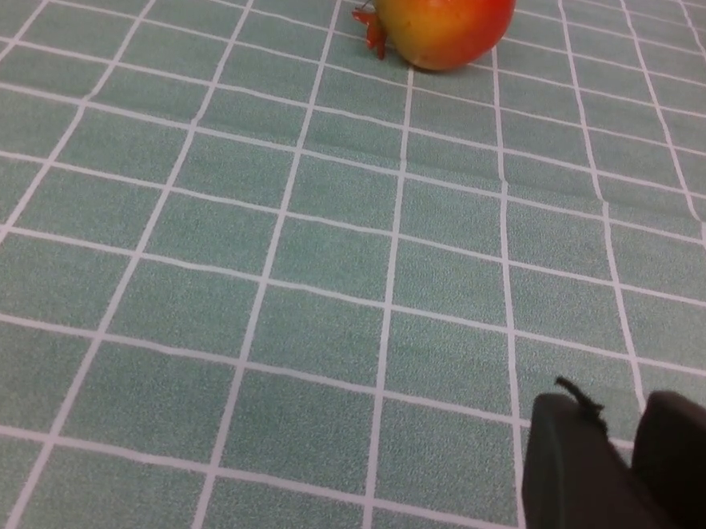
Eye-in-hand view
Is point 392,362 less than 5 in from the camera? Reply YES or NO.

NO

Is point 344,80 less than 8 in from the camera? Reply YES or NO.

NO

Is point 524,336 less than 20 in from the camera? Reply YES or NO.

YES

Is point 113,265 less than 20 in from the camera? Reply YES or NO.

YES

